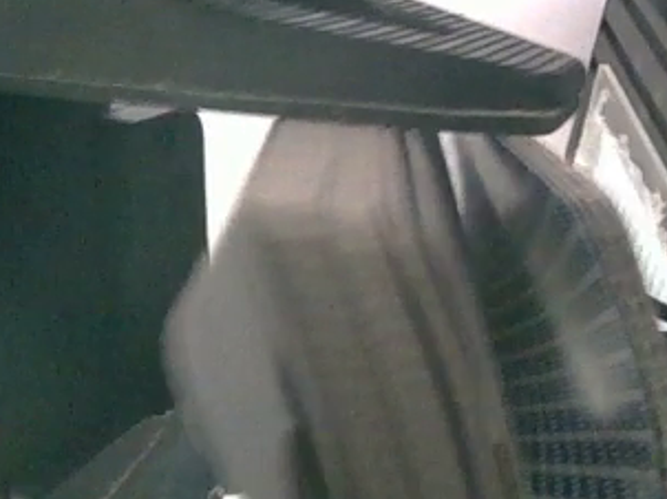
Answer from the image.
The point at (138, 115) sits 13.4 cm from the camera.
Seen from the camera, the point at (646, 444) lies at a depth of 6.9 cm.
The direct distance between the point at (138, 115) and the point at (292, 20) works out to 5.5 cm.
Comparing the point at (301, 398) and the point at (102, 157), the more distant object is the point at (102, 157).
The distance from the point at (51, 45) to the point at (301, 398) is 4.7 cm.
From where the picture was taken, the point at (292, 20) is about 8.5 cm away.
